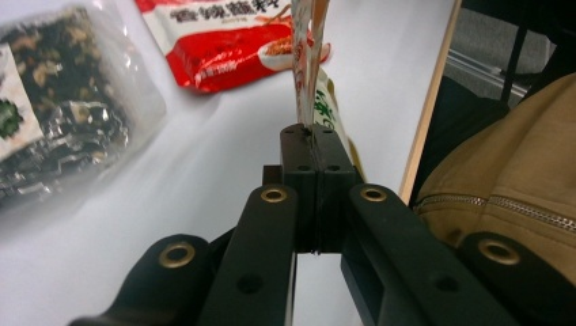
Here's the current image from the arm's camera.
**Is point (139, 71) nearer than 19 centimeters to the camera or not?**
No

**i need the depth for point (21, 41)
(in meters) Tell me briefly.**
The distance from the camera to point (21, 41) is 0.231 meters.

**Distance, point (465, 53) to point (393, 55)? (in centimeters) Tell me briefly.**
In the real scene, point (465, 53) and point (393, 55) are separated by 123.2 centimeters, point to point.

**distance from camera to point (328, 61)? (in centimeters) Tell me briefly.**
Point (328, 61) appears at a camera distance of 29.3 centimeters.

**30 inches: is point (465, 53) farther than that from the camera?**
Yes

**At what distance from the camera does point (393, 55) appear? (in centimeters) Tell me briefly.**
The estimated depth of point (393, 55) from the camera is 30.8 centimeters.

